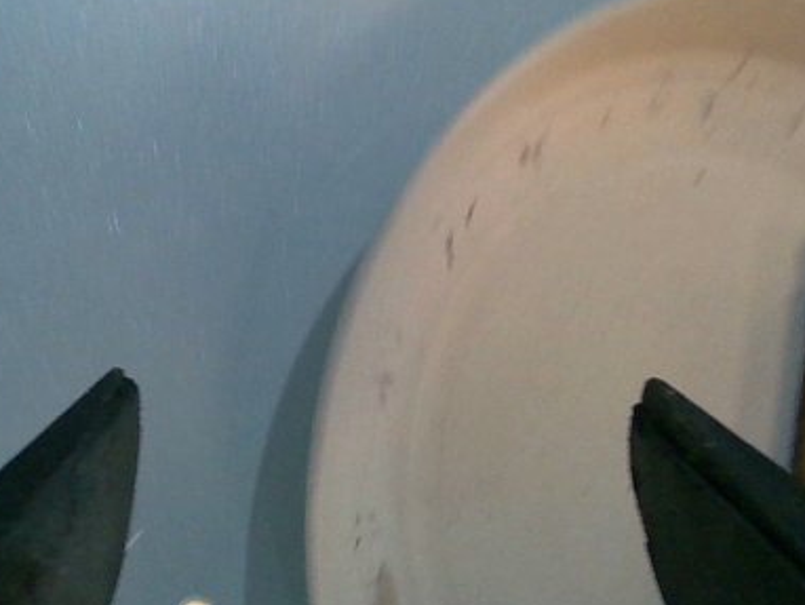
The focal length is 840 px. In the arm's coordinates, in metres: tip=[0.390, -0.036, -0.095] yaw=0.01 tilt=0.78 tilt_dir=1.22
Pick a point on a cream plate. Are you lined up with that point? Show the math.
Cream plate: at (635, 213)
Going straight down, the gripper lands at: (216, 395)
Gap right in the picture ≈ 0.094 m
Gap up in the picture ≈ 0.043 m
Picture right, in the arm's axes = (cos(yaw), sin(yaw)) = (cos(0.01), sin(0.01)) = (1.000, 0.010)
Picture up, in the arm's axes = (-sin(yaw), cos(yaw)) = (-0.010, 1.000)
Move = gap right × picture right + gap up × picture up = 0.094 × (1.000, 0.010) + 0.043 × (-0.010, 1.000) = (0.094, 0.044) m
Target = tip + move = (0.390, -0.036) + (0.094, 0.044) = (0.484, 0.008) m
Length of the move = √(0.094² + 0.044²) = 0.104 m
Lined up (within 0.02 m)? 0.104 ≥ 0.02, so no
